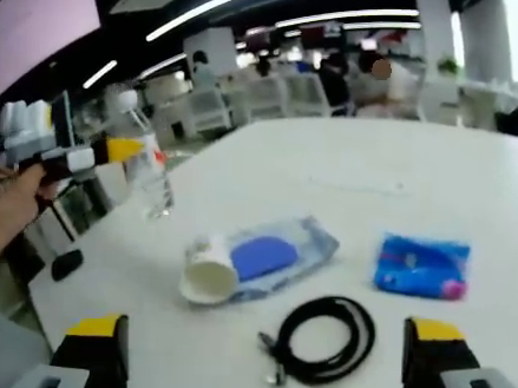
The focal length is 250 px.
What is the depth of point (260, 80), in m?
2.696
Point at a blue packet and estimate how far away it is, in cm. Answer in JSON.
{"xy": [413, 267], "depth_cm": 27.7}
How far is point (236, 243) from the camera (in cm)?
39.7
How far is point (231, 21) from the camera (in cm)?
466.9
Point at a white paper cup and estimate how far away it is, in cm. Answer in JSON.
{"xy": [209, 281], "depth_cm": 29.4}
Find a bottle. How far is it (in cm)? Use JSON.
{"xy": [146, 176], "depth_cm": 29.7}
